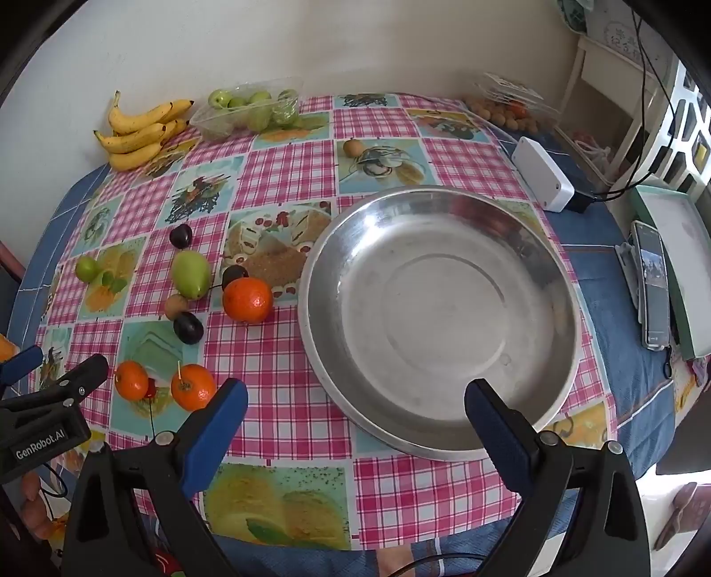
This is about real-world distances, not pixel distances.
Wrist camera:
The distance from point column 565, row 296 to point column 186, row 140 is 63.2 cm.
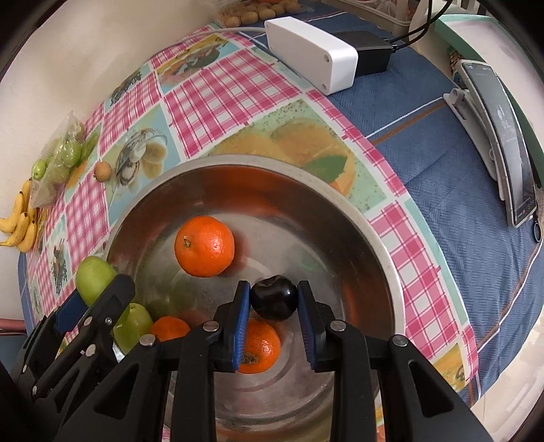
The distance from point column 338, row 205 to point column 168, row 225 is 12.9 cm.
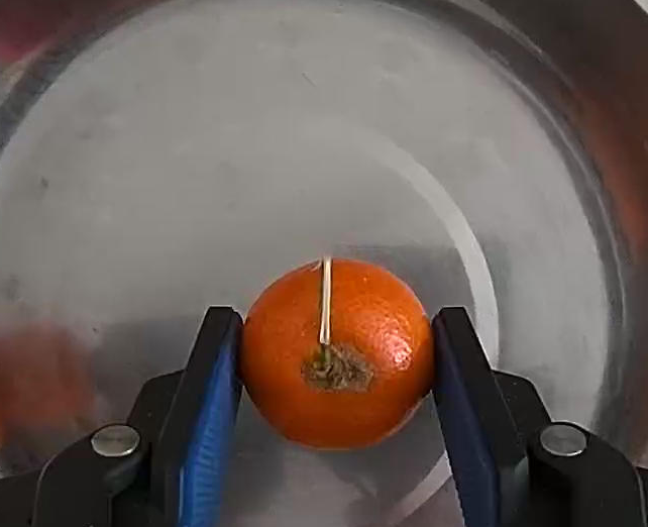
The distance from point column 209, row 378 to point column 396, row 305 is 3.5 cm.
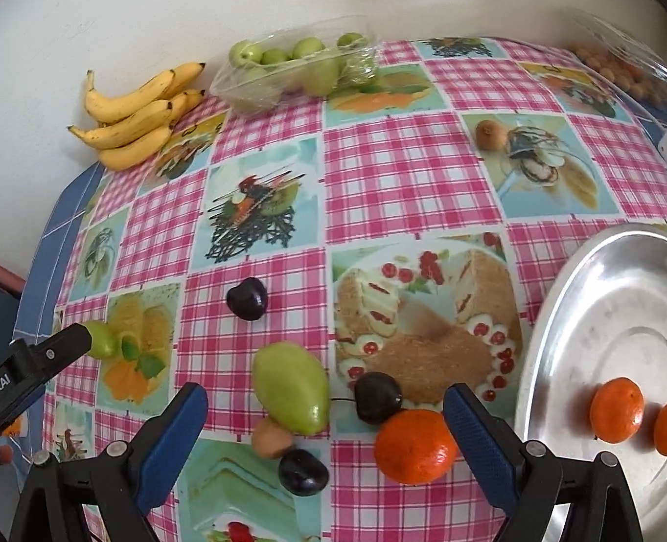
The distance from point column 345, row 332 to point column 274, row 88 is 25.0 cm.
